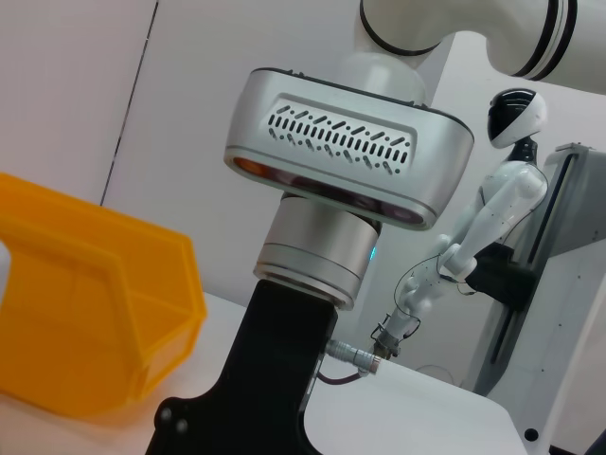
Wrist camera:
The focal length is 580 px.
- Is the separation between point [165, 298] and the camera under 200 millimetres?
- no
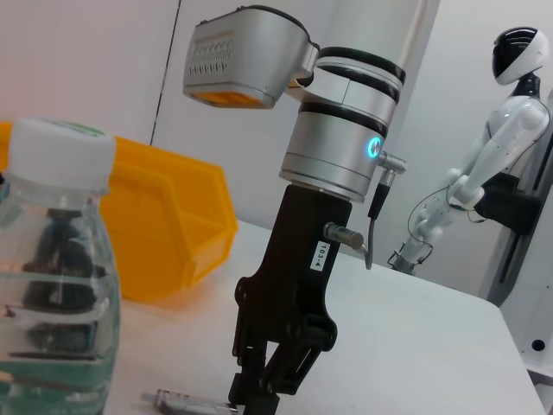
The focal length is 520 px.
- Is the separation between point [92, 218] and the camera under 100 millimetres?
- no
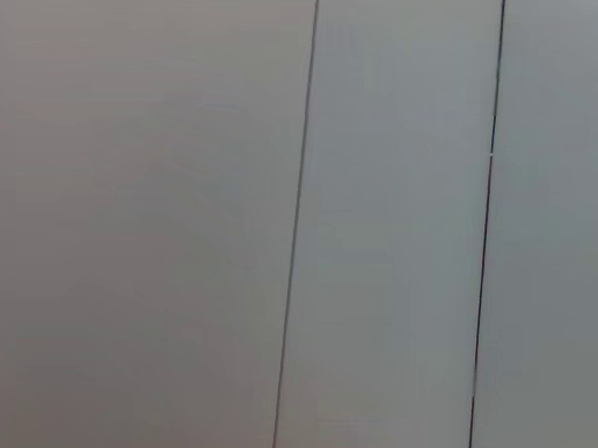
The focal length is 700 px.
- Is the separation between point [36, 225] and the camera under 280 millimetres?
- no
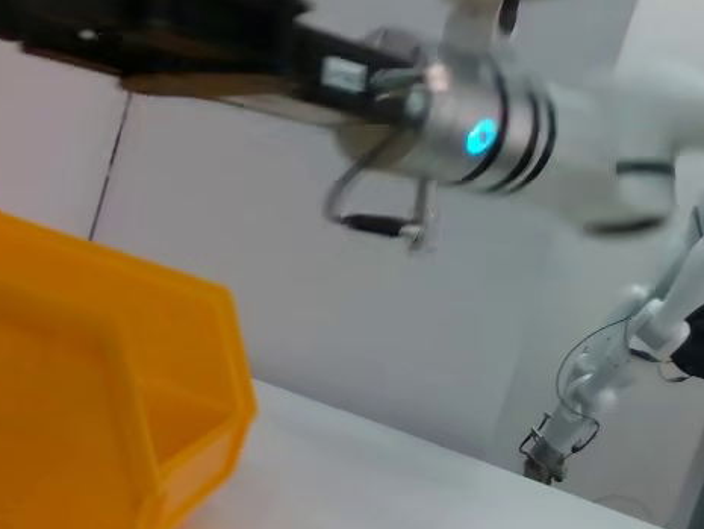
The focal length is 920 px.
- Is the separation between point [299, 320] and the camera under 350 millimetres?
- no
